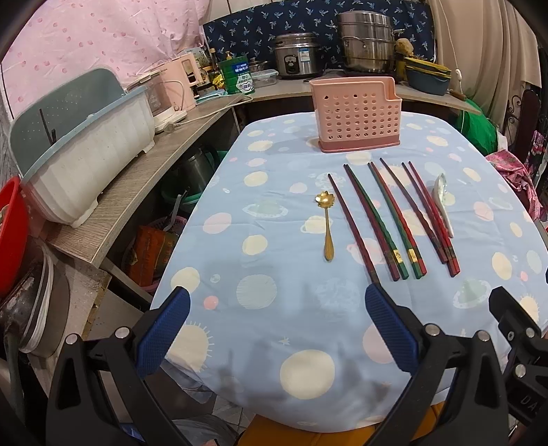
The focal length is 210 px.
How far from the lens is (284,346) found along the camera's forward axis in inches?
7.43

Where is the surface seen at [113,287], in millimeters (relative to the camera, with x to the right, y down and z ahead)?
(-353, 141, 355)

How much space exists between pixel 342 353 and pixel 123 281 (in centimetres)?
41.1

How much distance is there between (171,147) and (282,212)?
345 mm

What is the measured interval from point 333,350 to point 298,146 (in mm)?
408

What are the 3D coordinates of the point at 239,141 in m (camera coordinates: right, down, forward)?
(-0.096, -0.224, 0.551)

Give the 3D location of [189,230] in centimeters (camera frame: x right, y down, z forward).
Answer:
(-14.1, 1.2, 33.7)

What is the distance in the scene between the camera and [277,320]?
0.210 meters

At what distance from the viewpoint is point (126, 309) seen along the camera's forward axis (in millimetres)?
342

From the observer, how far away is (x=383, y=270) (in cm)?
22.2

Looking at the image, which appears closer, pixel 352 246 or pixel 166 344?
pixel 166 344

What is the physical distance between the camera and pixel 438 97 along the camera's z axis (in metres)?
0.591

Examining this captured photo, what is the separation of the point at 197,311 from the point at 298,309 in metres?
0.120

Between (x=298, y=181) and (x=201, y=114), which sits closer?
(x=298, y=181)

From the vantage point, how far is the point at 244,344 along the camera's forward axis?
19.6 cm

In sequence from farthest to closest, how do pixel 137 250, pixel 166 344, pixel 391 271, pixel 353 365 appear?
pixel 137 250
pixel 391 271
pixel 353 365
pixel 166 344

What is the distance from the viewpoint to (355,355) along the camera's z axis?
16.6cm

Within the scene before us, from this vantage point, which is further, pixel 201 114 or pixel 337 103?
pixel 201 114

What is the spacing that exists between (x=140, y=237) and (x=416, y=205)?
1.929 ft

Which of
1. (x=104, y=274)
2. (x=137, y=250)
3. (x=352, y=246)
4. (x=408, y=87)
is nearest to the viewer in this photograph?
(x=352, y=246)

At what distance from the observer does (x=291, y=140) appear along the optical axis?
488mm

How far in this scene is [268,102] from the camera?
830 mm

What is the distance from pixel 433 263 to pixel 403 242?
50 mm
